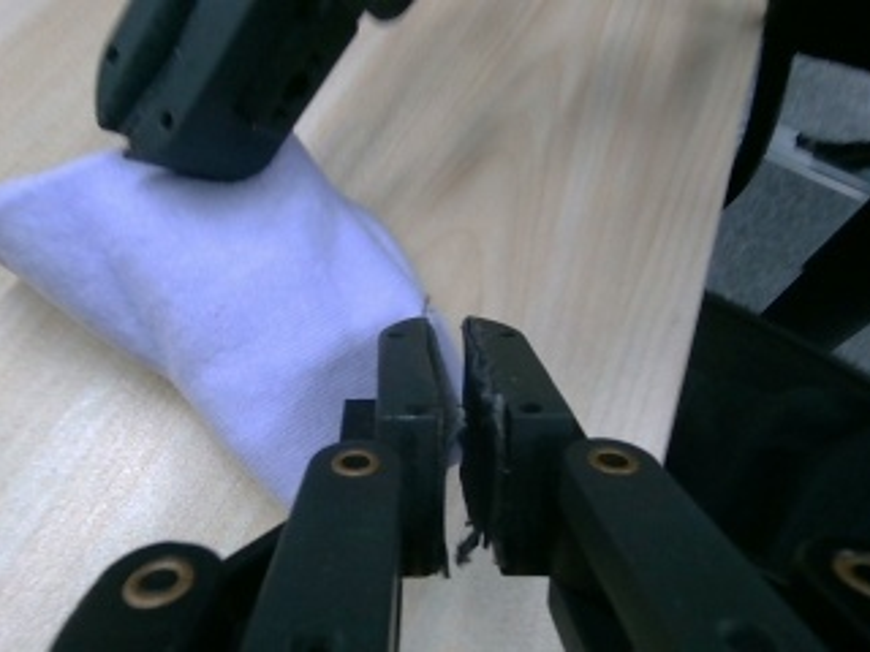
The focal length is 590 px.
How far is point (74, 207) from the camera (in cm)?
9.8
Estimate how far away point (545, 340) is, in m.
0.144
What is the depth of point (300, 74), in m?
0.096
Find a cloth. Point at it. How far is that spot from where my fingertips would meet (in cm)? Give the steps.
Where the fingertips would meet: at (453, 359), depth ≈ 11.2 cm
Cloth: at (246, 281), depth ≈ 10.4 cm
Ahead = object depth - fingertip depth = 10.4 - 11.2 = -0.8 cm
Right of the fingertips ≈ -3.7 cm
Down from the fingertips ≈ -1.4 cm
Total distance = √(ahead² + right² + down²) = √((-0.8)² + (-3.7)² + (-1.4)²) = 4.0 cm
